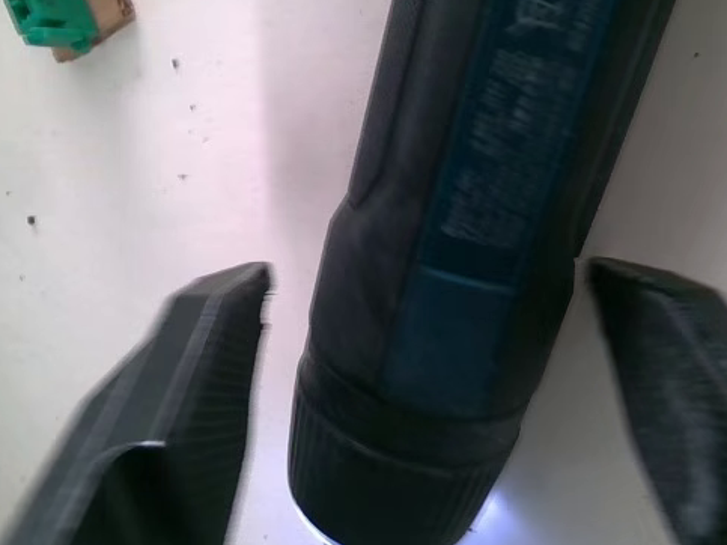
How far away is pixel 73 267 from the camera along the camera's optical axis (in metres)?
0.157

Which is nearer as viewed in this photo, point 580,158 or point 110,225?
point 580,158

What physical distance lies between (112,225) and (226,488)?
86mm

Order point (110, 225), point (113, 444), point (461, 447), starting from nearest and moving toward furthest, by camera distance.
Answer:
point (113, 444) → point (461, 447) → point (110, 225)

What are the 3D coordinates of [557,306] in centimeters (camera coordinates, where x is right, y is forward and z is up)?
(2.8, 8.3, -0.5)

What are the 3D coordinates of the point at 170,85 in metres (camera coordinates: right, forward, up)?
(-0.041, 0.124, 0.040)

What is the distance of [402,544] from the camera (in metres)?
0.099

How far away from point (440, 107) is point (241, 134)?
0.059m

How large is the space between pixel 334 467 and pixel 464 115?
2.33 inches

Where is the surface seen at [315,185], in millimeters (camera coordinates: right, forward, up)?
(-9, 114, 17)

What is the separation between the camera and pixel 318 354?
0.096m

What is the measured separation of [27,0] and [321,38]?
0.065 metres

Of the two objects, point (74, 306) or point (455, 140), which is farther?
point (74, 306)

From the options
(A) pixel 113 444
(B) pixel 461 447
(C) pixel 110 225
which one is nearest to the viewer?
(A) pixel 113 444

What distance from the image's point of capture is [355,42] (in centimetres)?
10.1

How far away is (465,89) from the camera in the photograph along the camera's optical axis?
0.070 m

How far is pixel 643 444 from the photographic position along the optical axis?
0.083 meters

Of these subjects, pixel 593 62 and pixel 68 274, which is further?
pixel 68 274

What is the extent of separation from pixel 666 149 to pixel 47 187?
0.471 feet

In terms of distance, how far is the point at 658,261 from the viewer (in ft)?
0.286

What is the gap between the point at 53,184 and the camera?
0.151 m

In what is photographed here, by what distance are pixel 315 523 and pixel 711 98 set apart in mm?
92

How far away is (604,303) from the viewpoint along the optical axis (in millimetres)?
90
